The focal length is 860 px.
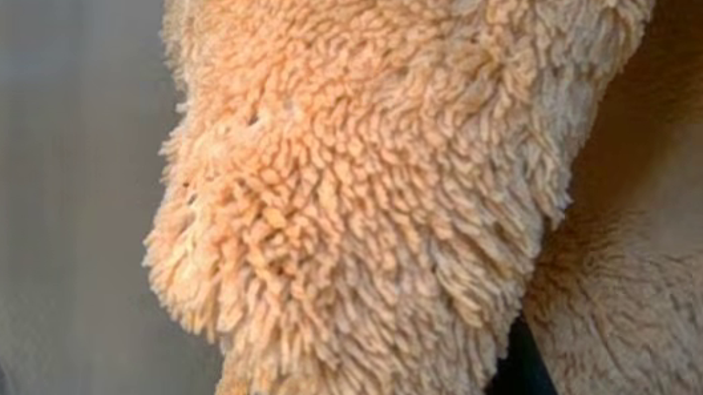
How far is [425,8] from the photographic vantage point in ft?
0.294

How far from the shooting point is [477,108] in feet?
0.288

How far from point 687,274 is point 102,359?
41.8 cm

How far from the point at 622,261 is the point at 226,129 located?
0.065 m

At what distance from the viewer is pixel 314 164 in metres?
0.086

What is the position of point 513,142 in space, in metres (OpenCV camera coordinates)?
(0.016, -0.005, 0.088)

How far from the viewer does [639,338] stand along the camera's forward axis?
0.122 meters

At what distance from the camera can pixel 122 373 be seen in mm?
463

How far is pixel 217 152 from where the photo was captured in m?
0.090

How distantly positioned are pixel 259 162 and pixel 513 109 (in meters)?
0.026

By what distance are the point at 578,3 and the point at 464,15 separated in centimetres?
1.3

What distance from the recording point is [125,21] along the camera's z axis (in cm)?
37.6

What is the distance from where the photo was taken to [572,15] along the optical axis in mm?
92

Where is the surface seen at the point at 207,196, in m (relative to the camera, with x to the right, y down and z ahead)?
(-0.015, 0.000, 0.088)

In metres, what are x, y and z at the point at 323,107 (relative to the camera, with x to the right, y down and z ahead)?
(-0.003, -0.009, 0.088)

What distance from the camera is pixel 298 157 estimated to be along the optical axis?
86 mm

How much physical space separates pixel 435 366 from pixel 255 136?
0.029 meters
